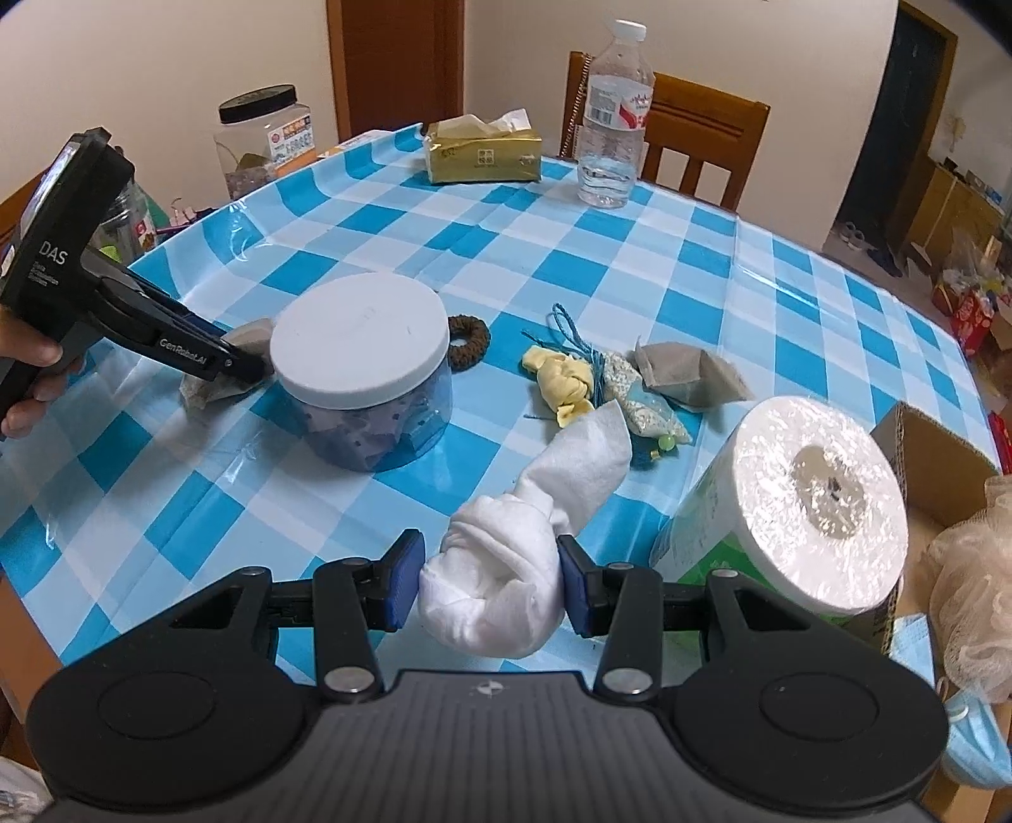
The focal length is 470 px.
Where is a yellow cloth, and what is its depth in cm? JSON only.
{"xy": [563, 375], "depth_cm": 29.3}
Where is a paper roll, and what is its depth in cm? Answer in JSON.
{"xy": [799, 501], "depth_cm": 15.1}
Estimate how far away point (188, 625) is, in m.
0.069
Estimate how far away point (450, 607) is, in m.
0.121
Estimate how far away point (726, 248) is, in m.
0.459
